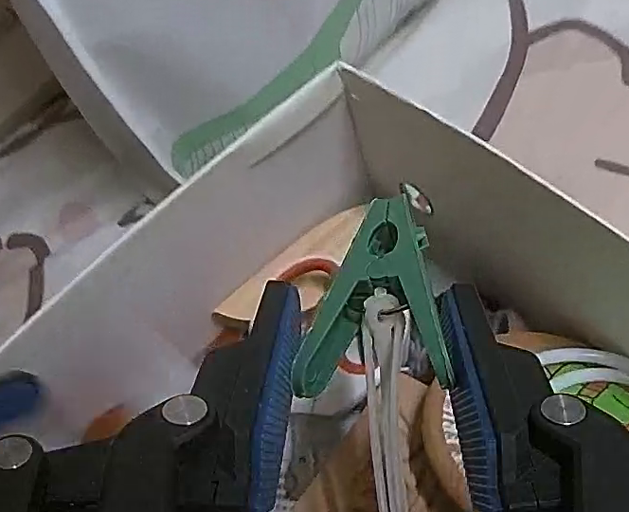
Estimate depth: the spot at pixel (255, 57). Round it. Roughly 28 cm.
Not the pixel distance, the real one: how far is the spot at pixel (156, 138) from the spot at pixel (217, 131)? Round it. About 3 cm.
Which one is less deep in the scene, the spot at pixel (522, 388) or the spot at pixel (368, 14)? the spot at pixel (522, 388)
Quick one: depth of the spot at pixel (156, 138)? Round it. Roughly 28 cm.
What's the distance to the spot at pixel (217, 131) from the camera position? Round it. It's 30 cm away.
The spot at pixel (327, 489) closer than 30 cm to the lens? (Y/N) Y
